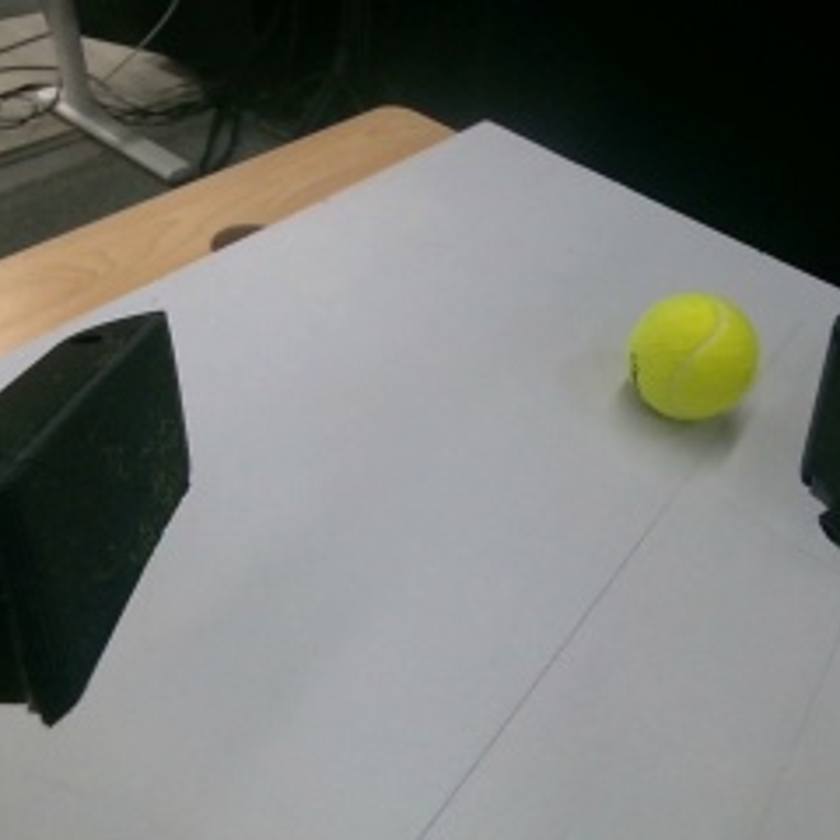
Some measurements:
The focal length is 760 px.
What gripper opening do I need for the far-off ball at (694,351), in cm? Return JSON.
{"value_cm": 6.3}
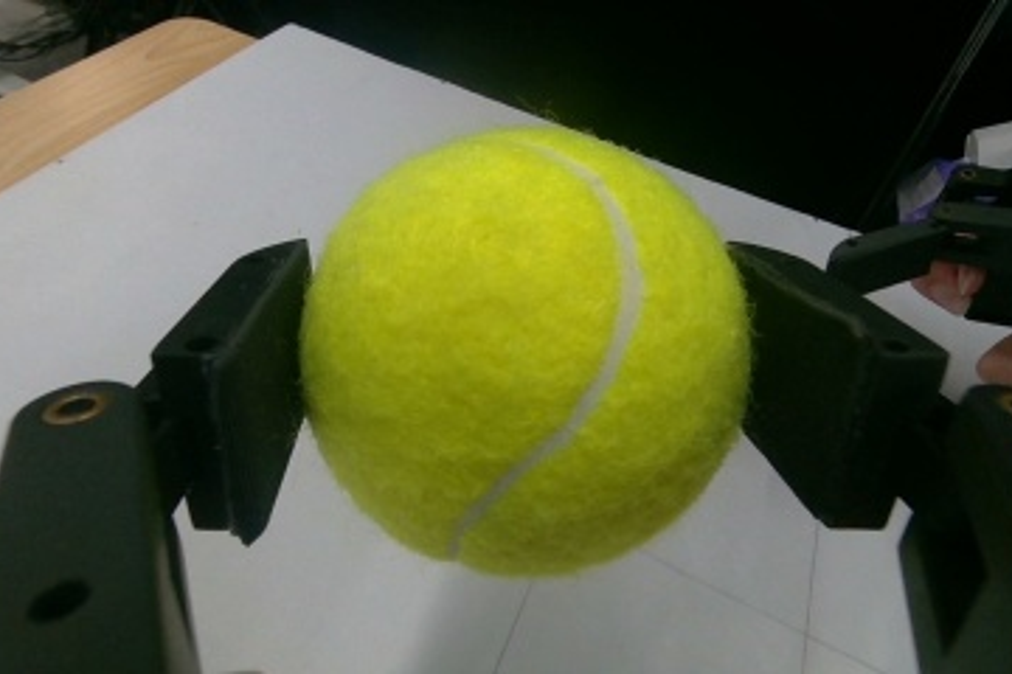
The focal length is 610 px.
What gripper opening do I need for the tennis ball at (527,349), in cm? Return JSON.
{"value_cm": 6.5}
